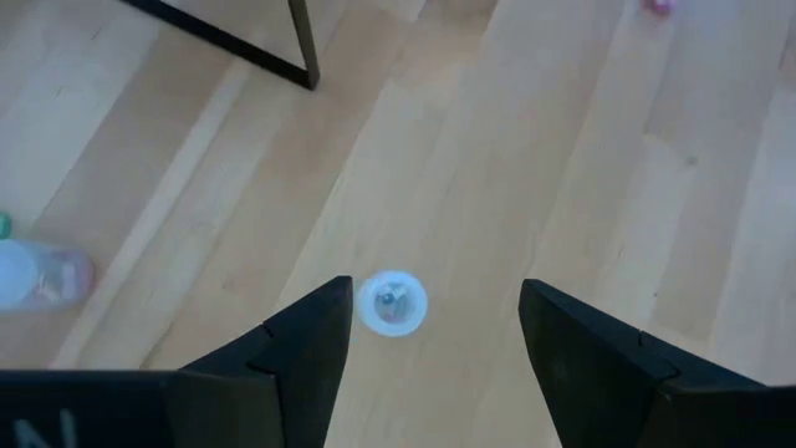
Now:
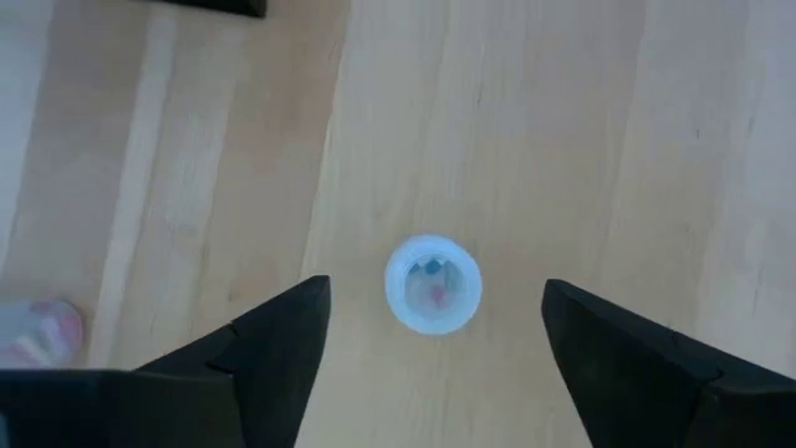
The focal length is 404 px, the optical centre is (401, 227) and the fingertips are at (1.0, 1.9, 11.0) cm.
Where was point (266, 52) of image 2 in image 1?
[308, 114]
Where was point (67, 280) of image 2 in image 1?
[94, 238]
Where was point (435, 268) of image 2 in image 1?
[401, 290]
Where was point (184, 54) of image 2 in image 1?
[247, 97]
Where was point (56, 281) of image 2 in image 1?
[85, 237]
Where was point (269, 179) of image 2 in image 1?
[283, 204]
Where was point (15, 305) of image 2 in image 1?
[44, 249]
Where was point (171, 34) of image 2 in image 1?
[241, 80]
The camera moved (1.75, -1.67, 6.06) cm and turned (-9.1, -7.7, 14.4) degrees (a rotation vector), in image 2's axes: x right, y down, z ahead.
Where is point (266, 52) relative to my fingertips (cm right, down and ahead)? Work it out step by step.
Same point in image 1: (308, 114)
Lens distortion: small
With the camera's turn undone = (308, 114) rotated by (9.1, 7.7, -14.4) degrees = (326, 67)
Shift in x = 326 - 266 = 60 px
Pixels from centre = 326 - 401 = -75 px
Depth = (focal length · move right - pixels from centre · move ahead) / shift = (404 · 1.75 - (-75) · 6.06) / 60 = (707 - (-454.5)) / 60 = 1161.5 / 60 = 19.4 cm
Right of the camera = (x - centre x) · depth / focal length = (266 - 401) · 19.4 / 404 = -6.5 cm
Down from the camera = (y - centre y) · depth / focal length = (52 - 227) · 19.4 / 404 = -8.4 cm
Offset = (right, down, depth) - fingertips = (-6.5, -8.4, 19.4) - (1.0, 1.9, 11.0) = (-7.5, -10.3, 8.4) cm
Between the fingers? no
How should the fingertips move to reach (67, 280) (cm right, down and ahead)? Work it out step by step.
Same point in image 1: (94, 238)
Lens distortion: small
With the camera's turn undone = (94, 238) rotated by (9.1, 7.7, -14.4) degrees = (176, 239)
Shift in x = 176 - 67 = 109 px
Pixels from centre = 176 - 401 = -225 px
Depth = (focal length · move right - pixels from centre · move ahead) / shift = (404 · 1.75 - (-225) · 6.06) / 109 = (707 - (-1363.5)) / 109 = 2070.5 / 109 = 19.0 cm
Right of the camera ≈ -16.0 cm
Down from the camera ≈ 2.5 cm
Offset = (right, down, depth) - fingertips = (-16.0, 2.5, 19.0) - (1.0, 1.9, 11.0) = (-17.0, 0.6, 8.0) cm
Between the fingers? no
